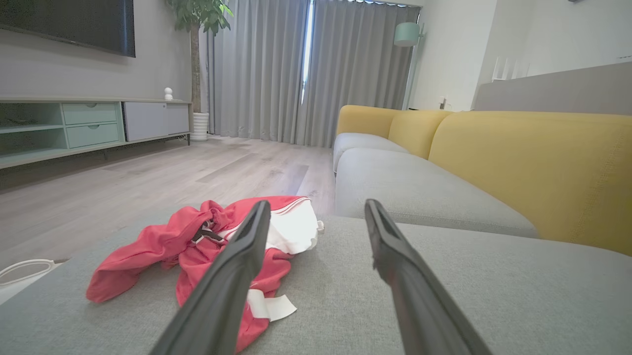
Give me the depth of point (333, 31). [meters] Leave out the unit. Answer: 3.34
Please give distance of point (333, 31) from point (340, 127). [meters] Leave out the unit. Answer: 1.53
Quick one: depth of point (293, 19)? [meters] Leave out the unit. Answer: 3.33
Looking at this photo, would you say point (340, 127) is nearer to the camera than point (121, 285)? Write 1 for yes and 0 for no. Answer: 0
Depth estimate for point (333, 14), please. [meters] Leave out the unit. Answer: 3.28
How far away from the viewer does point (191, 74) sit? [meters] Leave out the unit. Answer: 3.02
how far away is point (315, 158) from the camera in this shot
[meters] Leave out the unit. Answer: 2.92
